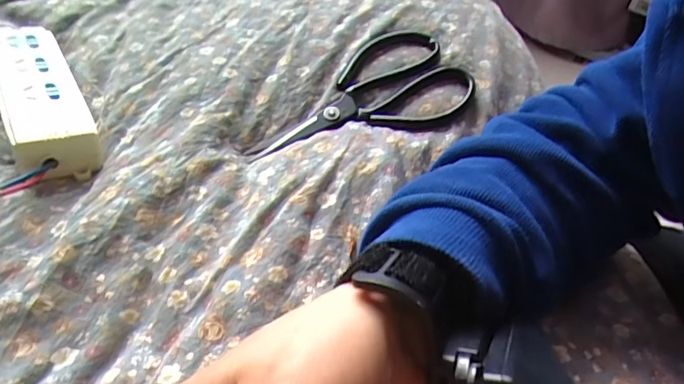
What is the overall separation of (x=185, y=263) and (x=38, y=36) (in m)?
0.28

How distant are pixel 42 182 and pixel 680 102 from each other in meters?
0.39

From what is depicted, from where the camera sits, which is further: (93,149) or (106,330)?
(93,149)

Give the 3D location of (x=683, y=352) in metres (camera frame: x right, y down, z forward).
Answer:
(0.199, 0.093, 0.262)

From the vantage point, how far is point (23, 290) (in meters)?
0.25

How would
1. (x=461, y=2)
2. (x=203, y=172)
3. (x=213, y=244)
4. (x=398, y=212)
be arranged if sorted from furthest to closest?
1. (x=461, y=2)
2. (x=203, y=172)
3. (x=213, y=244)
4. (x=398, y=212)

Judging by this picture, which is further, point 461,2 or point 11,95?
point 461,2

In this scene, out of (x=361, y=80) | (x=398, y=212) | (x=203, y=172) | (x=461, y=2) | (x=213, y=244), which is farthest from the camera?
(x=461, y=2)

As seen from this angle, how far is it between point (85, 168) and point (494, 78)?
0.32 m

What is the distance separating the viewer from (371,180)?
0.979 feet

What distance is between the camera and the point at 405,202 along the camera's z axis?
0.713 ft

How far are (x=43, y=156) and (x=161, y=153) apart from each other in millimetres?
76

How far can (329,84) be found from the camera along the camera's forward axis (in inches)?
14.15

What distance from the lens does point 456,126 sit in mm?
332

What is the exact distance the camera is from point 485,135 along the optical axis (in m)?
0.27

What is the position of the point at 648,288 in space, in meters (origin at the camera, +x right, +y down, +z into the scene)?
(0.203, 0.064, 0.298)

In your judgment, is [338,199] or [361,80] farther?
[361,80]

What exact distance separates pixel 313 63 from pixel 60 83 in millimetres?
196

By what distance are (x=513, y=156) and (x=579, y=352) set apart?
108 mm

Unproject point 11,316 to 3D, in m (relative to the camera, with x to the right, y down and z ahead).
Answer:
(-0.180, 0.068, 0.245)

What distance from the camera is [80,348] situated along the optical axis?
0.802 ft

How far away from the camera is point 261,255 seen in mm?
263

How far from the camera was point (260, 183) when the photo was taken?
301mm
